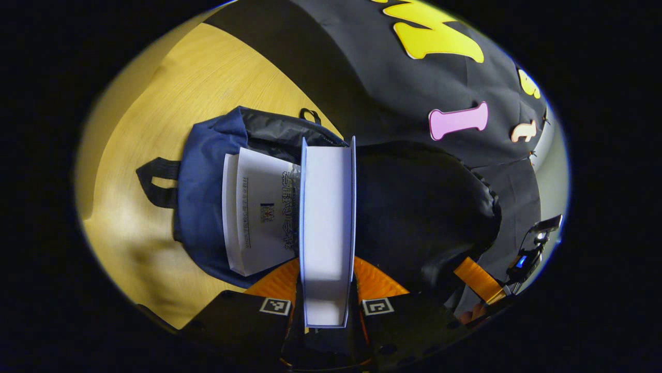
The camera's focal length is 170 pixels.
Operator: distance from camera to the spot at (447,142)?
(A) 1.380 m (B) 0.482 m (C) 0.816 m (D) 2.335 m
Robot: (B) 0.482 m
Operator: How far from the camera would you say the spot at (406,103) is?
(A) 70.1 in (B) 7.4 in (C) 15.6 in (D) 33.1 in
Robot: (C) 15.6 in
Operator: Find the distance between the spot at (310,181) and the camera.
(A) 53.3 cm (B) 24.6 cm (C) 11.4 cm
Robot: (C) 11.4 cm
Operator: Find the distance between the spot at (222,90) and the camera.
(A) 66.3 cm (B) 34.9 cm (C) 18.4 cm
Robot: (C) 18.4 cm
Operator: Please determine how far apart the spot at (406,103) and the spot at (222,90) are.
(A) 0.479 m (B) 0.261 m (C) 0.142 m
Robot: (A) 0.479 m
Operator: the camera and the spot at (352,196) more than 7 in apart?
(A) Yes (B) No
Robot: (B) No
